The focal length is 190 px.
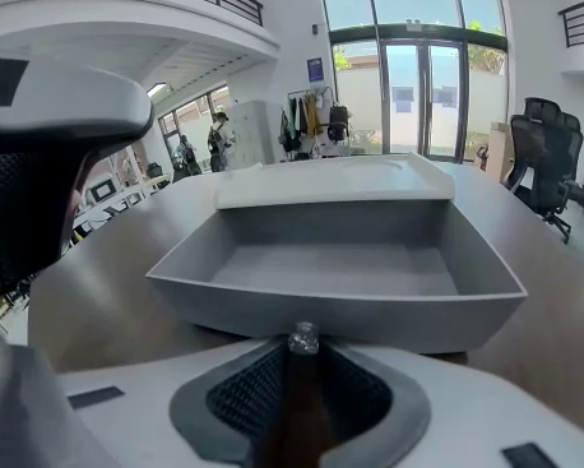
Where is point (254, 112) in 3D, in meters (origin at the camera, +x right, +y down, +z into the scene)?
(-0.787, -2.456, 3.521)

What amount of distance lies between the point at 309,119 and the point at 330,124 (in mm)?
991

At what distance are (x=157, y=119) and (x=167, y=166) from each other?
1562mm

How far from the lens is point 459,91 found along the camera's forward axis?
7.690ft

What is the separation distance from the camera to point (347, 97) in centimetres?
331.8

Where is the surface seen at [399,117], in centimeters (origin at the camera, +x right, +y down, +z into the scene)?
(210.2, -232.8, 314.7)

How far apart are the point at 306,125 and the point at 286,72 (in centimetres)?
127.1

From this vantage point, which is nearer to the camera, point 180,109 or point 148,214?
point 148,214

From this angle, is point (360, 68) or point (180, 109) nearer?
point (360, 68)

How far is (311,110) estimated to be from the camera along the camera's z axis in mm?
3141

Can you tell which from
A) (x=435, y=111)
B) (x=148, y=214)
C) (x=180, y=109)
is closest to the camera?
(x=148, y=214)

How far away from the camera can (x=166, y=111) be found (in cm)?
463.5

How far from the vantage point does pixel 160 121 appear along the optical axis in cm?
501.3

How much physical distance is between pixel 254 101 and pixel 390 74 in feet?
8.943

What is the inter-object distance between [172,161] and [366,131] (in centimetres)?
587.3

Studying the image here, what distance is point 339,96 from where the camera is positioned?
3.351 m

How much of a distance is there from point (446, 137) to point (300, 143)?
9.878 ft

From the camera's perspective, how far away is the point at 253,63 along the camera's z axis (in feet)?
10.600

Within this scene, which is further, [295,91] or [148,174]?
[148,174]

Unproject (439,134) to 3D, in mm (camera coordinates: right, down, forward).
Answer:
(2902, -2019, 2972)

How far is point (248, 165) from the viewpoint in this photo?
13.885 ft

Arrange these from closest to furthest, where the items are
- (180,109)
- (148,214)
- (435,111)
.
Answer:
1. (148,214)
2. (435,111)
3. (180,109)

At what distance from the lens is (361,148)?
3.789 m
